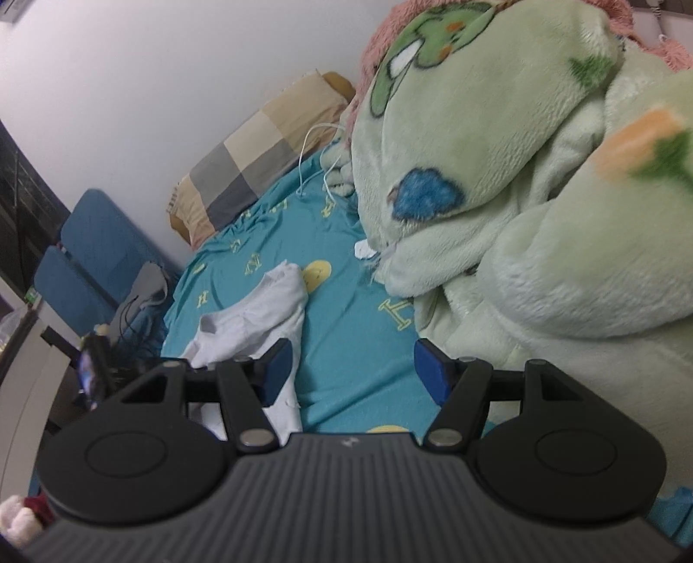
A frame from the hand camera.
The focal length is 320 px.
Prompt: How far is the spot at pixel (140, 222) from where the picture was taken, in centimeters? Reply in plain English.
Response: The depth is 121.0 centimeters.

Prompt: Give me the depth of the spot at pixel (183, 348). I need it in centimeters. Reply in plain English.
Response: Estimated at 60.5 centimeters.

Prompt: Could you check which is nearer to the camera, the spot at pixel (571, 286) or the spot at pixel (180, 256)? Reply in plain English.
Response: The spot at pixel (571, 286) is closer.

Prompt: Is the gap between the camera and the spot at pixel (502, 70) smaller than 10 centimeters?
Response: No

Prompt: The spot at pixel (567, 267) is how far from the spot at pixel (183, 348), in centimeters? Reply in plain English.
Response: Roughly 69.2 centimeters.

Prompt: Please tell me the depth of the spot at pixel (567, 267) as seen from the camera. I need it in centimeters. Reply in plain English.
Response: Approximately 9.1 centimeters.

Prompt: 47 centimeters: is the spot at pixel (168, 151) farther than that from the camera?
Response: Yes

